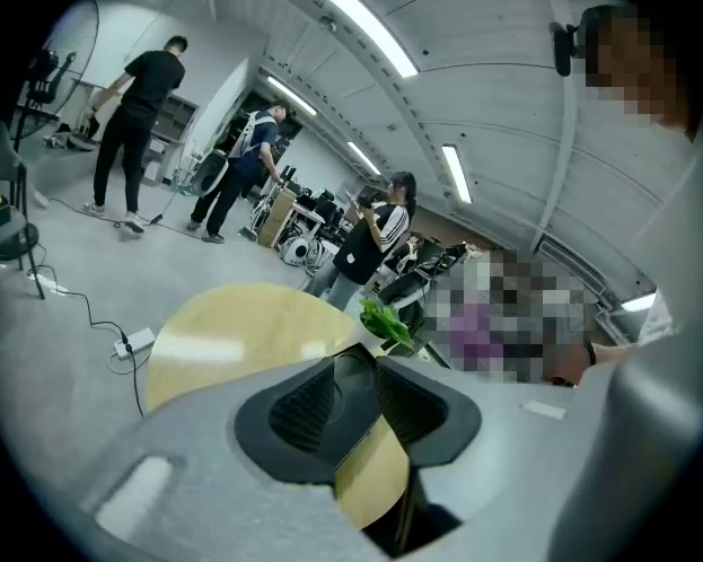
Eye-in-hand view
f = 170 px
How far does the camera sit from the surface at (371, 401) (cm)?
29.4 cm.
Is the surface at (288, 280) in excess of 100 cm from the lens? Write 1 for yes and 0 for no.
1
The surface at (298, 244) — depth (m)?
2.364 m.
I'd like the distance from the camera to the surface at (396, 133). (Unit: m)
2.662 m.
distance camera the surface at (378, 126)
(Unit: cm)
278.2 cm.
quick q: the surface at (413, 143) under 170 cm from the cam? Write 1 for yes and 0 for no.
0
